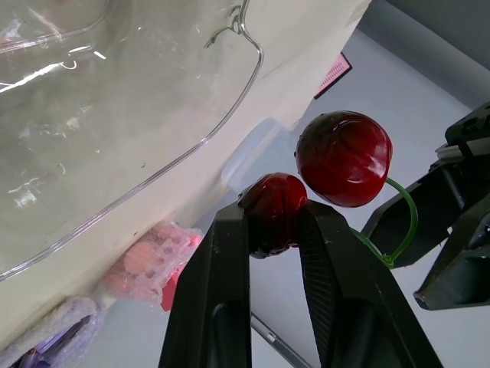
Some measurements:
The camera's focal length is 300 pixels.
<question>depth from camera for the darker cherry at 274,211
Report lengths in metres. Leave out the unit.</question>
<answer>0.089</answer>
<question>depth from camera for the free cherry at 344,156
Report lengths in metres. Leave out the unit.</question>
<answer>0.086</answer>
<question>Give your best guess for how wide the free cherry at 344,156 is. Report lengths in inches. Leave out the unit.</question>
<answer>1.1</answer>
